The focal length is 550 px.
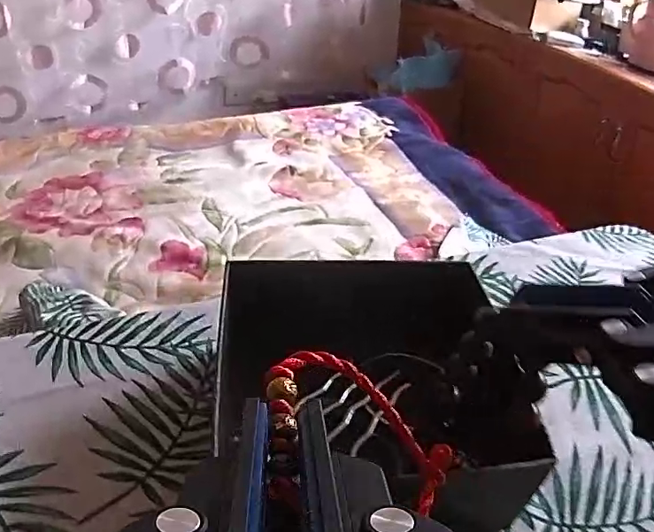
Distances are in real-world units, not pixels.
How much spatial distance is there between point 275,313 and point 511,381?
124 mm

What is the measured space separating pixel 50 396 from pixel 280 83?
6.458 feet

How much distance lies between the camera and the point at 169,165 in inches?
44.52

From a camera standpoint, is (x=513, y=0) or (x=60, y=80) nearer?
(x=513, y=0)

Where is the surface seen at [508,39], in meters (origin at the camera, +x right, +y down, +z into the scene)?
(0.607, -0.743, 1.617)

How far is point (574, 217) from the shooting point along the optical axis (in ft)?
5.054

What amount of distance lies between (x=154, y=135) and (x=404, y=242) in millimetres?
700

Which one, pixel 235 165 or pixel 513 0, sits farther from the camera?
pixel 513 0

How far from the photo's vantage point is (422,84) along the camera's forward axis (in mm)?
1802

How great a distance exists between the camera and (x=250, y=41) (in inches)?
75.76

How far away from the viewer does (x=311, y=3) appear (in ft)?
6.273

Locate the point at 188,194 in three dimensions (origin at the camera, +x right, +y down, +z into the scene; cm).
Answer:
(-26.7, -14.0, 102.8)

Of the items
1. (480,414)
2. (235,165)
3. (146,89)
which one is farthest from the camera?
(146,89)

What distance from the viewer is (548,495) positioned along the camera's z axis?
230mm

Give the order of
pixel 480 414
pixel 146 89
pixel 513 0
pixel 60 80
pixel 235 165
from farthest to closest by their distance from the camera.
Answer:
pixel 146 89 → pixel 60 80 → pixel 513 0 → pixel 235 165 → pixel 480 414

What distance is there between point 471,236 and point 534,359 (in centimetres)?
79.1

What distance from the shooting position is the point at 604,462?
0.804ft

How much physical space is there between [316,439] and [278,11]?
205.1cm

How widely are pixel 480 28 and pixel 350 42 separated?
55.6 cm

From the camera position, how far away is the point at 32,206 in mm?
953

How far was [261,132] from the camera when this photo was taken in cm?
129.2

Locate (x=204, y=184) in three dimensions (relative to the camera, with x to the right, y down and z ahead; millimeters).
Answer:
(-243, -164, 1065)

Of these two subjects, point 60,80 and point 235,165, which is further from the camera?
point 60,80
